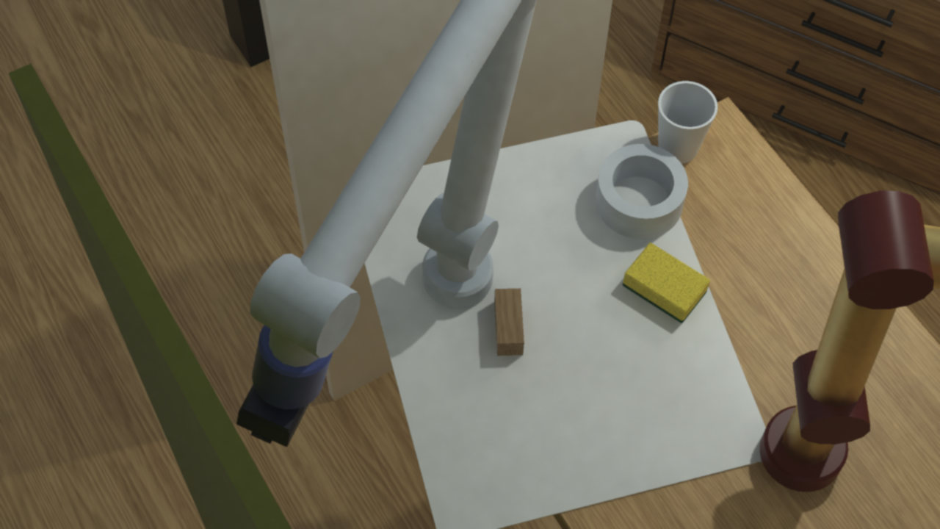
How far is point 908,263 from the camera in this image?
1.205 metres

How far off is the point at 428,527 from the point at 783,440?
1056 millimetres

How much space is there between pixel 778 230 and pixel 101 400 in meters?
1.398

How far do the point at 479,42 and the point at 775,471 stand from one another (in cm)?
61.4

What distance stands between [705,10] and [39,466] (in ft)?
4.975

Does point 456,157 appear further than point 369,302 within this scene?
No

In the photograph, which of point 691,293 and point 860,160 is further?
point 860,160

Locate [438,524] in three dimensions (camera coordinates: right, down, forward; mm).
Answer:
(-35, 289, 1596)

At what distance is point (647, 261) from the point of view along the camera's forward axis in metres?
1.735

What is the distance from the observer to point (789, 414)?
5.345ft

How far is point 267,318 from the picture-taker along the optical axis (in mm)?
1229

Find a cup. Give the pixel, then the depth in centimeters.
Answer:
[684, 112], 183.8 centimeters

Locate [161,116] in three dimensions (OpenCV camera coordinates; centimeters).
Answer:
(-64.0, -30.7, 298.0)

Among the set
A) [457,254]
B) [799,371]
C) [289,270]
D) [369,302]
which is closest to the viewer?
[289,270]

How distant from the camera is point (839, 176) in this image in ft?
9.573

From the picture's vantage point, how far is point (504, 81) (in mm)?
1478

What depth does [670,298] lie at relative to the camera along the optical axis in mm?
1709

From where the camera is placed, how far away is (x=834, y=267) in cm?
177.1
